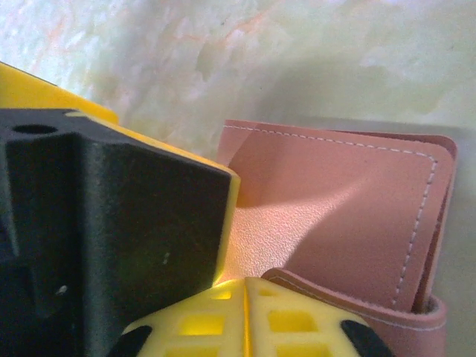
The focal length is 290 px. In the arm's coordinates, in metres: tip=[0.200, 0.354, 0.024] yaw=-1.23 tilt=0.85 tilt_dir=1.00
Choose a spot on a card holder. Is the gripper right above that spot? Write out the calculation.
Card holder: at (335, 209)
Spot straight below the gripper: (245, 292)
Error right in the image ≈ 0.029 m
Error up in the image ≈ 0.025 m
Image right, in the arm's axes = (cos(yaw), sin(yaw)) = (cos(-1.23), sin(-1.23)) = (0.334, -0.942)
Image up, in the arm's axes = (-sin(yaw), cos(yaw)) = (0.942, 0.334)
Move = error right * image right + error up * image up = 0.029 * (0.334, -0.942) + 0.025 * (0.942, 0.334) = (0.033, -0.019) m
Goal = tip + move = (0.200, 0.354) + (0.033, -0.019) = (0.233, 0.335) m
Length of the move = sqrt(0.033^2 + (-0.019)^2) = 0.038 m
Lined up (within 0.02 m)? 0.038 >= 0.02, so no
